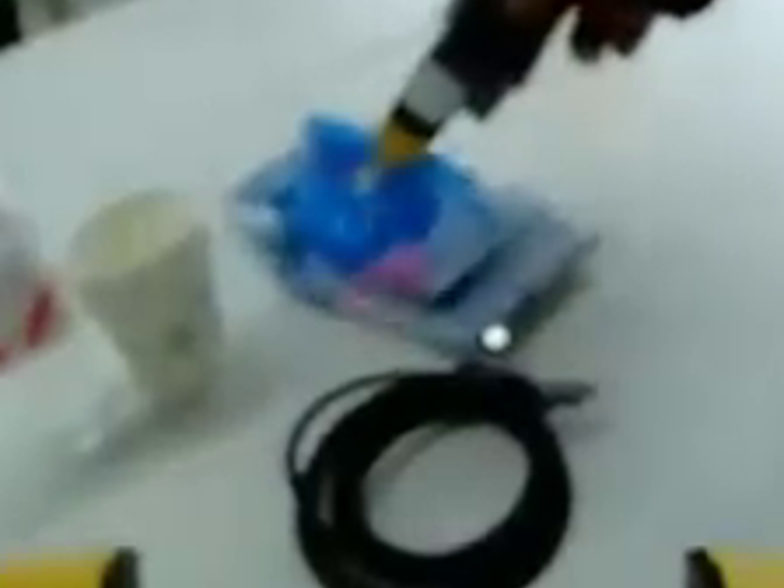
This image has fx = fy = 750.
<question>If the robot finishes with the paper cup and moves on to the blue tissue pack, is its sideways motion in the image to the left or right?</question>
<answer>right</answer>
<question>If this image were rotated a full 360 degrees, on which side of the blue tissue pack would the paper cup be, right or left?</question>
<answer>left</answer>
